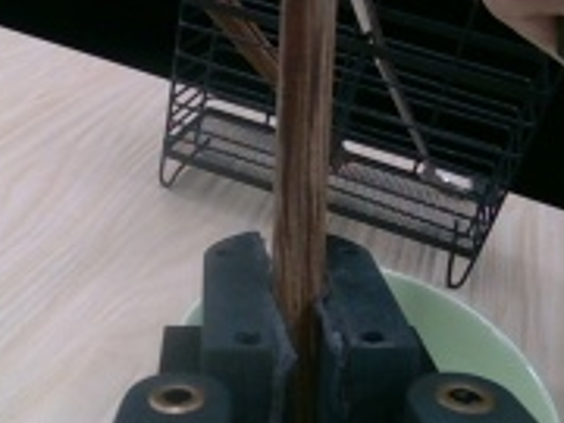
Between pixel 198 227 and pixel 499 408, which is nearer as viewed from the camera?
pixel 499 408

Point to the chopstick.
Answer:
(305,108)

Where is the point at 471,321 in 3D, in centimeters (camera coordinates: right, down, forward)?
(6.9, 4.0, 25.5)

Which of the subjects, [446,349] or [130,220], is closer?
[446,349]

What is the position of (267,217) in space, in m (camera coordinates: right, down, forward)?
(-0.010, 0.005, 0.449)

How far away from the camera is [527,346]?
0.397 meters

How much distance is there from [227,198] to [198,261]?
7.8 centimetres

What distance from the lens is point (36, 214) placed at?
1.281 ft

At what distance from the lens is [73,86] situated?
0.549m

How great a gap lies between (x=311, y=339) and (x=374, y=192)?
41.1 cm

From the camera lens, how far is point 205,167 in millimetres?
425

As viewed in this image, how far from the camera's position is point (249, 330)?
8.0 cm

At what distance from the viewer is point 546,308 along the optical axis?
43.5cm

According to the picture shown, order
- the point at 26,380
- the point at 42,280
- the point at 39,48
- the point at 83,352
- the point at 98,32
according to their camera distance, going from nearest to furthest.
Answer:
the point at 26,380 < the point at 83,352 < the point at 42,280 < the point at 39,48 < the point at 98,32

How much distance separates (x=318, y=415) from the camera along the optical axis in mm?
86

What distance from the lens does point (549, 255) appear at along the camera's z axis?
1.619 ft

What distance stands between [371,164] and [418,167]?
50mm

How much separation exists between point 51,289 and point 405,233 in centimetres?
22.7
